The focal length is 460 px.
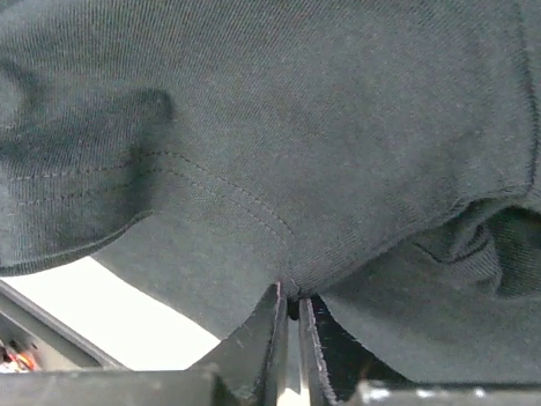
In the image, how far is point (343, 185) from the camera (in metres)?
0.117

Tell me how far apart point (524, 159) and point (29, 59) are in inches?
4.69

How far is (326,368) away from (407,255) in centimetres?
5.6

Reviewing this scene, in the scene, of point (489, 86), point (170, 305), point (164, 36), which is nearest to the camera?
point (489, 86)

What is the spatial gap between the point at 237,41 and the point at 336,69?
0.080 ft

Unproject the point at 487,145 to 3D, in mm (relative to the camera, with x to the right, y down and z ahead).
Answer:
(46, -12, 94)

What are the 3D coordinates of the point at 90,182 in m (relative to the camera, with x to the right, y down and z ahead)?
(-0.050, -0.006, 0.130)

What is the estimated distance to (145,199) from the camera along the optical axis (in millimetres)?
150

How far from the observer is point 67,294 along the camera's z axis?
0.259 m

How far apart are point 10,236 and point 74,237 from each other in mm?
16

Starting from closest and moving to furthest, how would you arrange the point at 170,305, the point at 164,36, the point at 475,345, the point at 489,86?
1. the point at 489,86
2. the point at 164,36
3. the point at 475,345
4. the point at 170,305

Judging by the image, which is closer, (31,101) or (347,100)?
(347,100)

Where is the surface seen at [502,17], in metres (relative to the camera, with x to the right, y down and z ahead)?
(0.043, -0.034, 0.083)

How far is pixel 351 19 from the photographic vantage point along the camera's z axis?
9.4 centimetres

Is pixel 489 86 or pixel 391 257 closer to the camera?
pixel 489 86

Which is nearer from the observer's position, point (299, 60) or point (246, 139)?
point (299, 60)

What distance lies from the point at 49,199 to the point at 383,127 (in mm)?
90

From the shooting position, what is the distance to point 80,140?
129mm

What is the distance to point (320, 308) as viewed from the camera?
0.389 ft

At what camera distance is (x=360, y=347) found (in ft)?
0.295

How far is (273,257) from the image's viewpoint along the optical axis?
0.462 ft

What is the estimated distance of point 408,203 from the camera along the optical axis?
10.9cm

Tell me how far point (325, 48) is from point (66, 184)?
7.8 centimetres
